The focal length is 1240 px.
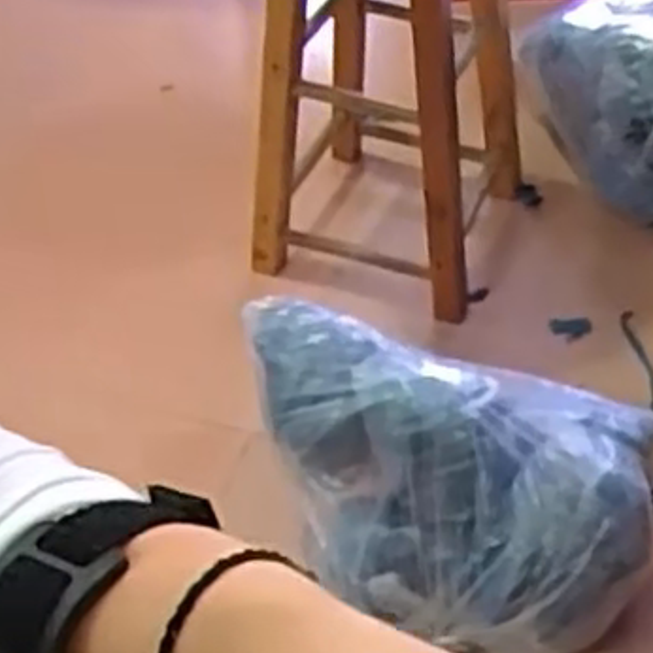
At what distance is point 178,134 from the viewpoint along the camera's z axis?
6.675ft

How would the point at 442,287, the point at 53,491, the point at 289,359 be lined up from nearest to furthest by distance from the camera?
the point at 53,491 → the point at 289,359 → the point at 442,287

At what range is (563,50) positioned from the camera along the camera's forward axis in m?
1.677

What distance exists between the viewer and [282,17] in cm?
137.2

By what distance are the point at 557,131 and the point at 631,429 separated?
0.664m

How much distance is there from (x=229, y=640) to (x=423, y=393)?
0.908 meters

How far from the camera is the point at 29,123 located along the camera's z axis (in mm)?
2149

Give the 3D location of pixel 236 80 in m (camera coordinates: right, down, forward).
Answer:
(-0.148, -0.408, 2.054)

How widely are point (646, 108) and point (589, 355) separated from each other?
0.319 metres

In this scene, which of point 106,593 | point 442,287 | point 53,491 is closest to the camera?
point 106,593

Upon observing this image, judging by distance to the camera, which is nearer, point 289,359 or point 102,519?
point 102,519

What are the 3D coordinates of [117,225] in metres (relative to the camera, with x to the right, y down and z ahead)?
(-0.327, -0.163, 2.011)

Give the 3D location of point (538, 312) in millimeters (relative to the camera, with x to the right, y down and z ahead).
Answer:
(271, -18, 1577)

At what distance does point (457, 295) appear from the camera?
1568mm

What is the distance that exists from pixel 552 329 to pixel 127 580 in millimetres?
1313

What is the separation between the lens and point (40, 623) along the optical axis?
28.6cm

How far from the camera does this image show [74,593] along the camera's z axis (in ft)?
0.933

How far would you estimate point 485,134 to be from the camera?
1.693 metres

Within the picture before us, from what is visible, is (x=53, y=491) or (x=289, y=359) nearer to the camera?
(x=53, y=491)

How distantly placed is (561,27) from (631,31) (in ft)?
0.433

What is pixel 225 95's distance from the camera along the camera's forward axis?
2.035 metres

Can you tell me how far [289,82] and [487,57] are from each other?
34.6 centimetres

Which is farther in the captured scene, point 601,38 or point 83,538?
point 601,38
